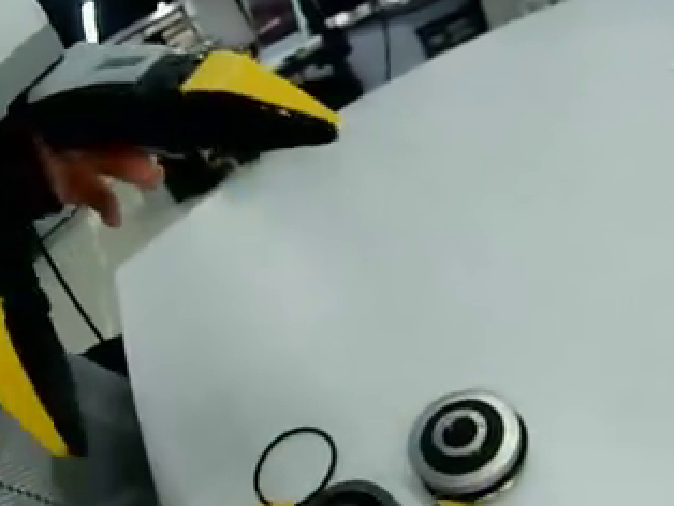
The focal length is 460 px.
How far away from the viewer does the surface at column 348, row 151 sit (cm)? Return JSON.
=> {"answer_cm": 49.7}
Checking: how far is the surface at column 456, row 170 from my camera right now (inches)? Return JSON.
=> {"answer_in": 13.8}
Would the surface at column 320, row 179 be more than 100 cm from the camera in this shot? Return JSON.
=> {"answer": false}
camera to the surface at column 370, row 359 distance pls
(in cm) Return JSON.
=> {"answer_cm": 22.4}
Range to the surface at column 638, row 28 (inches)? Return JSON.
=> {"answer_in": 19.6}
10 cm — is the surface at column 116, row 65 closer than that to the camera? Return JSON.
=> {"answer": false}
